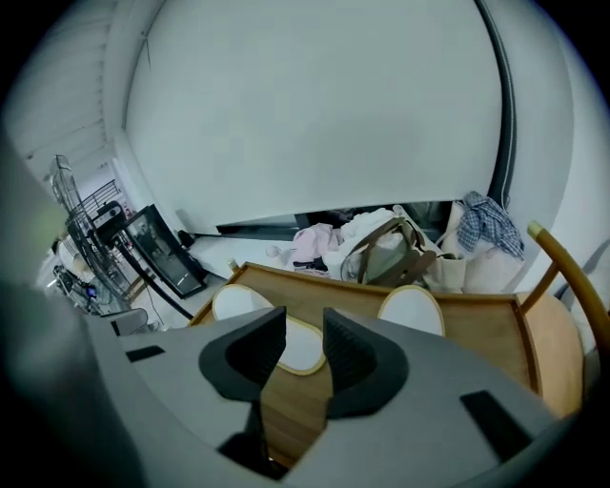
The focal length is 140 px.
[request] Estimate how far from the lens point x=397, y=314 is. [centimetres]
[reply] About 18.5 cm
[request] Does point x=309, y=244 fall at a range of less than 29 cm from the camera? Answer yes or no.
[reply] No
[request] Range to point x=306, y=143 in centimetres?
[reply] About 47.9 cm
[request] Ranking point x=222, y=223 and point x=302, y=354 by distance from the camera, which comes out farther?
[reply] Point x=222, y=223
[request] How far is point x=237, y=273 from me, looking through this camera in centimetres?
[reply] About 36.8 cm
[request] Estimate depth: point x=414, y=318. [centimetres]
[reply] About 17.1 cm
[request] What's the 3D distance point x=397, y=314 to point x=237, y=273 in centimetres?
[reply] About 37.7 cm
